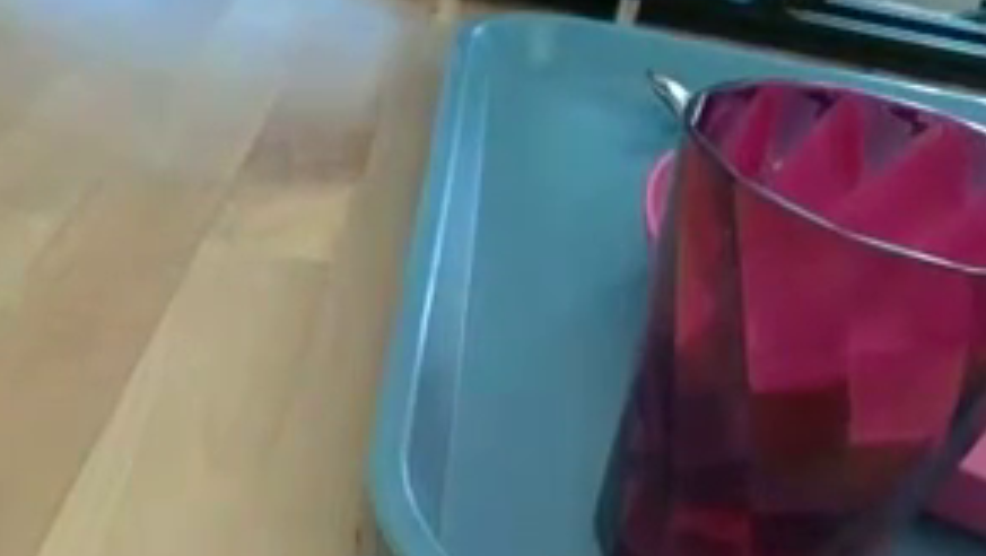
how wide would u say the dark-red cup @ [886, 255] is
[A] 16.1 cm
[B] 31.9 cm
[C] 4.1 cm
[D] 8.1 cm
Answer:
D
